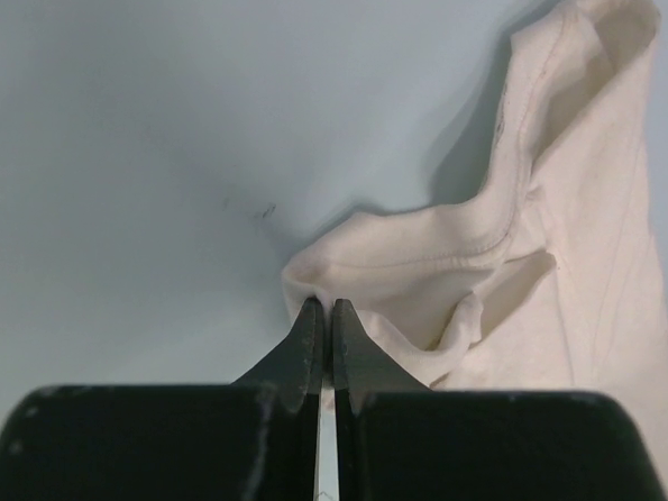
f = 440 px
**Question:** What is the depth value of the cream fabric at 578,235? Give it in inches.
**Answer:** 7.9 inches

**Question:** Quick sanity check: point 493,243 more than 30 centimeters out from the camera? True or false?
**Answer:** false

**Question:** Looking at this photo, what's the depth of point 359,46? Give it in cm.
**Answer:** 15.0 centimeters

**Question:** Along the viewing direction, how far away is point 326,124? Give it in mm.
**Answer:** 151 millimeters

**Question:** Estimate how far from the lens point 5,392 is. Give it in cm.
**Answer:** 12.6 centimeters

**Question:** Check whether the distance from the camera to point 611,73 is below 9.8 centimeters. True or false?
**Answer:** false

